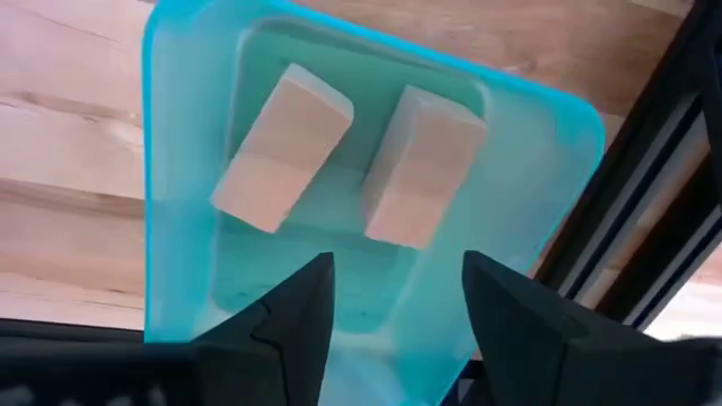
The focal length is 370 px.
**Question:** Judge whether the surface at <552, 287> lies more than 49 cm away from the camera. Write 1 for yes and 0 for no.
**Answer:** 0

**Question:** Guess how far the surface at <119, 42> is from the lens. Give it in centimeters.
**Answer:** 14

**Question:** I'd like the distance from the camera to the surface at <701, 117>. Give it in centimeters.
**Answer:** 16

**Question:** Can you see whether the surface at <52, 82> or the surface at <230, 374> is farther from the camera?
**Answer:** surface at <52, 82>

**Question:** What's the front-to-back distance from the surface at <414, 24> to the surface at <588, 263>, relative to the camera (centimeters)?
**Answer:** 6

